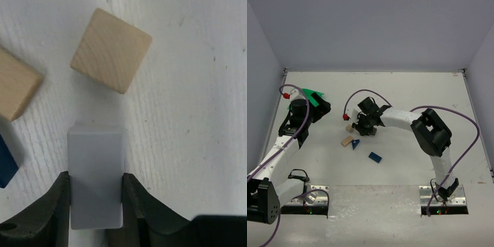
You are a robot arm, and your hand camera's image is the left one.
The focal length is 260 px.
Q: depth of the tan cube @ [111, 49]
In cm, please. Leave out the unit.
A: 11.9
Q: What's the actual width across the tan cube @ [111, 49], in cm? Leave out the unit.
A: 3.0
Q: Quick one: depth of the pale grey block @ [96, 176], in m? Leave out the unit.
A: 0.138
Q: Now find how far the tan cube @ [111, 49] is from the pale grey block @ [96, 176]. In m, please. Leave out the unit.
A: 0.065
